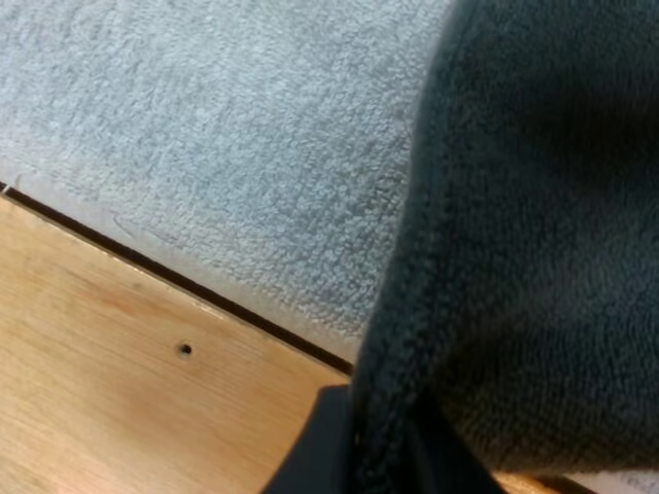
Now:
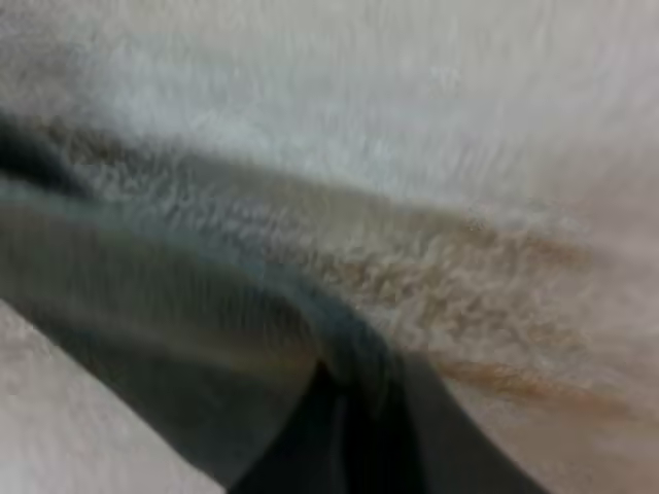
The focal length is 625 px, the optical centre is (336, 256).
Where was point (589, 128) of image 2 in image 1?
out of view
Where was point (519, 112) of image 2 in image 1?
out of view
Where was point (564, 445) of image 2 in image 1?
out of view
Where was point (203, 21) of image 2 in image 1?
out of view
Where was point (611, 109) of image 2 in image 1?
out of view
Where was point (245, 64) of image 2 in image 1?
out of view
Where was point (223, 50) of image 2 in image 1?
out of view
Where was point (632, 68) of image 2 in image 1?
out of view
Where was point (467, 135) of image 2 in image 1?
out of view
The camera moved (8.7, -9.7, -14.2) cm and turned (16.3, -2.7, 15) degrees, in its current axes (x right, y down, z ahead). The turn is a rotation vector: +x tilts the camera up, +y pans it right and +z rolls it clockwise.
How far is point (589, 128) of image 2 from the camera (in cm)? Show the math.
Same point in image 1: out of view, so can't triangulate
Depth ≈ 31.0 cm
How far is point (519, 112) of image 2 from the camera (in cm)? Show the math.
Same point in image 1: out of view, so can't triangulate
Depth ≈ 31.2 cm
